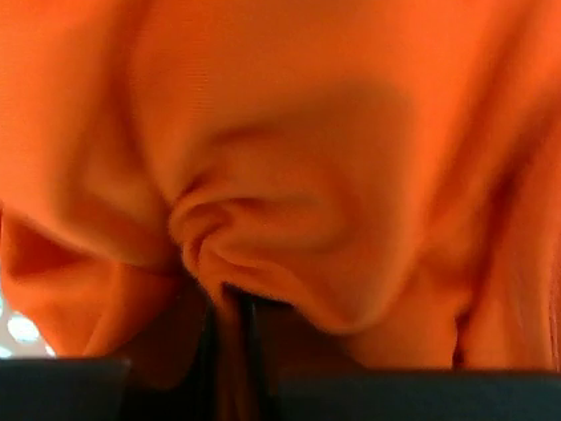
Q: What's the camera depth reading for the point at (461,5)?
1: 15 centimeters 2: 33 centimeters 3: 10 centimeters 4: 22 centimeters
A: 3
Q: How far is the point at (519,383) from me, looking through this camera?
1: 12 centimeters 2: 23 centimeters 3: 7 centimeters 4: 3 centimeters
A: 4
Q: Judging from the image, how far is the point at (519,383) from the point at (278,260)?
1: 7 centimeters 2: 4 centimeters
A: 1
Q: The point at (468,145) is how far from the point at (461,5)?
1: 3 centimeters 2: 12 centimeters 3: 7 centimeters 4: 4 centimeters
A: 1
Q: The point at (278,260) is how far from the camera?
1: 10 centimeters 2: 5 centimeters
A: 1
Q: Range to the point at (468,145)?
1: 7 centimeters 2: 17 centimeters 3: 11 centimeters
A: 3
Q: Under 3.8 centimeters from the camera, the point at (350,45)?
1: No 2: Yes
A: 1
